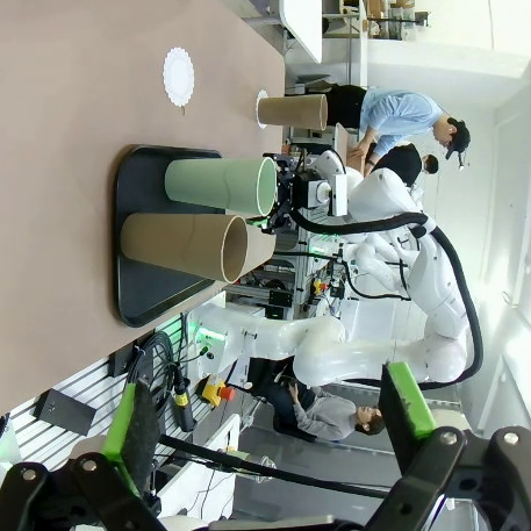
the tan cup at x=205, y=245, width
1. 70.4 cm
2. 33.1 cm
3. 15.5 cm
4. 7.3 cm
4. 7.3 cm
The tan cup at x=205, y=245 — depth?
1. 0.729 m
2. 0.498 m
2. 0.498 m
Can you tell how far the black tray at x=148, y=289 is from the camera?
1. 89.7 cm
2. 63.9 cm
2. 63.9 cm
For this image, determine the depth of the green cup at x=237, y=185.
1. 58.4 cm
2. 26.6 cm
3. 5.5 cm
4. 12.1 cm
1. 58.4 cm
